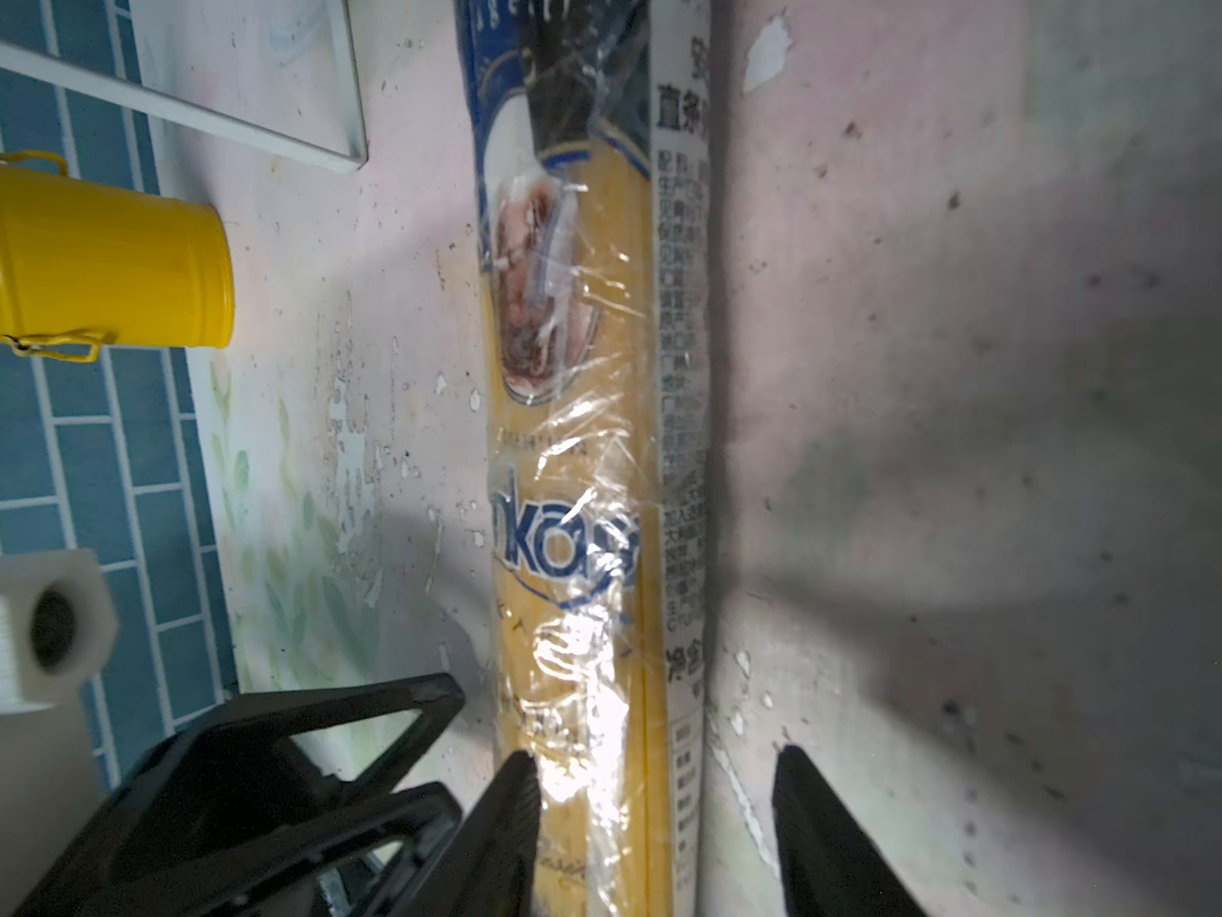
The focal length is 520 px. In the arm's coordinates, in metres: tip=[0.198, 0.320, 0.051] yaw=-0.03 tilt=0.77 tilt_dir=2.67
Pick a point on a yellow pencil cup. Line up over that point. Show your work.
Yellow pencil cup: at (79, 262)
Going straight down, the gripper lands at: (752, 677)
Gap right in the image ≈ -0.383 m
Gap up in the image ≈ 0.127 m
Image right, in the arm's axes = (cos(yaw), sin(yaw)) = (cos(-0.03), sin(-0.03)) = (1.000, -0.030)
Image up, in the arm's axes = (-sin(yaw), cos(yaw)) = (0.030, 1.000)
Move = gap right × image right + gap up × image up = -0.383 × (1.000, -0.030) + 0.127 × (0.030, 1.000) = (-0.379, 0.138) m
New position = tip + move = (0.198, 0.320) + (-0.379, 0.138) = (-0.181, 0.458) m
Length of the move = √((-0.379)² + 0.138²) = 0.403 m
Lined up before the move (within 0.02 m)? 0.403 ≥ 0.02, so no
